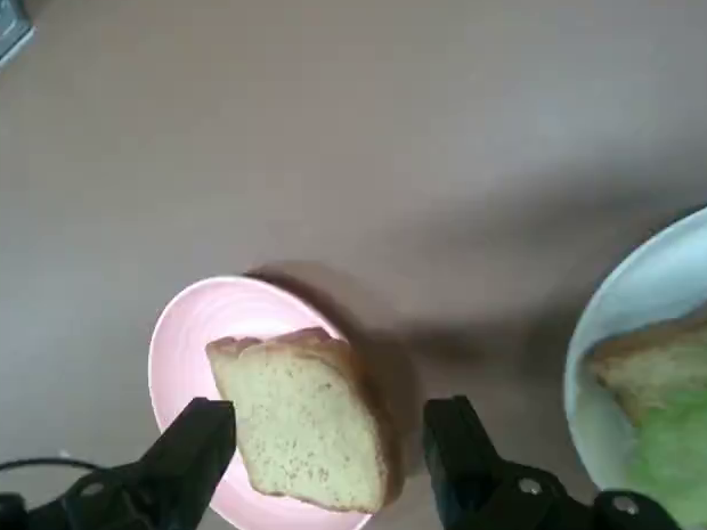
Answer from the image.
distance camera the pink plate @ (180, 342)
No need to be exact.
13in.
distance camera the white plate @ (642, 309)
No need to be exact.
8in.
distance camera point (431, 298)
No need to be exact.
10in.
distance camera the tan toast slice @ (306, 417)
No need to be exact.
10in.
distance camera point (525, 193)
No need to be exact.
9in.
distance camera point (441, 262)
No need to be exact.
10in.
